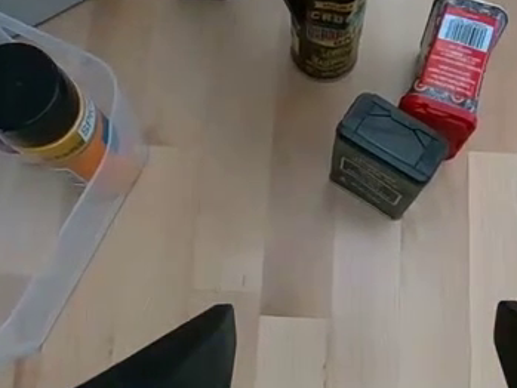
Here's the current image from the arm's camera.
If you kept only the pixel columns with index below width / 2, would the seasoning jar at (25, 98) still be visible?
Yes

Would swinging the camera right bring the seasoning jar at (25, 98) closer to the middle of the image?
No

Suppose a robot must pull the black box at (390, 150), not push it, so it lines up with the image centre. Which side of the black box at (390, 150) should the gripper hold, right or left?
Left

